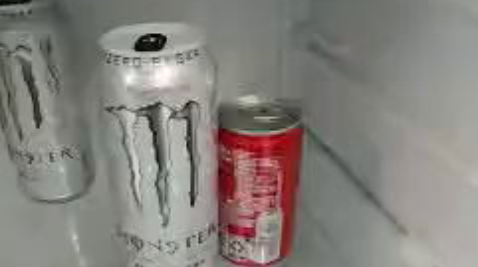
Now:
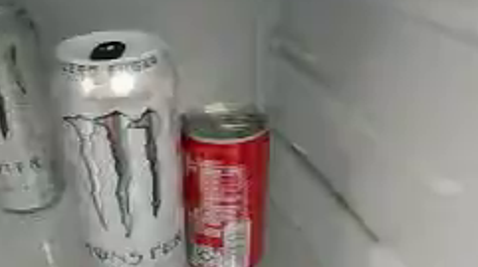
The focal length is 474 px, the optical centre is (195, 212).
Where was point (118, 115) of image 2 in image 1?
[160, 106]
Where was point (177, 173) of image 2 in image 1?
[213, 164]
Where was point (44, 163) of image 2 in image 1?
[76, 153]
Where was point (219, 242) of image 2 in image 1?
[251, 232]
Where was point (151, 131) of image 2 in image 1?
[191, 122]
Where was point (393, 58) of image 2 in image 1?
[427, 51]
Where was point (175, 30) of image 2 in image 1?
[207, 21]
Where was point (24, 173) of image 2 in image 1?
[56, 163]
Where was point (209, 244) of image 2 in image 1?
[241, 234]
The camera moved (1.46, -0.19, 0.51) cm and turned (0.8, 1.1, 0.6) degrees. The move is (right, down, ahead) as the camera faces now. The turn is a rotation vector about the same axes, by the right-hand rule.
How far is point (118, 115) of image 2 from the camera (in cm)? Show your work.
Match in image 1: (160, 106)
Lens distortion: small
With the camera's turn undone = (160, 106) rotated by (-0.8, -1.1, -0.6) degrees = (150, 113)
Parallax in x = 150 - 118 = 32 px
Pixels from centre = 150 - 195 = -45 px
Depth = (focal length * move right - pixels from centre * move ahead) / parallax = (474 * 1.46 - (-45) * 0.51) / 32 = (692.04 - (-22.95)) / 32 = 714.99 / 32 = 22.3 cm
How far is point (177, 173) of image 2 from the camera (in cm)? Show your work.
Match in image 1: (213, 164)
Lens distortion: small
With the camera's turn undone = (213, 164) rotated by (-0.8, -1.1, -0.6) degrees = (203, 171)
Parallax in x = 203 - 177 = 26 px
Pixels from centre = 203 - 195 = 8 px
Depth = (focal length * move right - pixels from centre * move ahead) / parallax = (474 * 1.46 - 8 * 0.51) / 26 = (692.04 - 4.08) / 26 = 687.96 / 26 = 26.5 cm
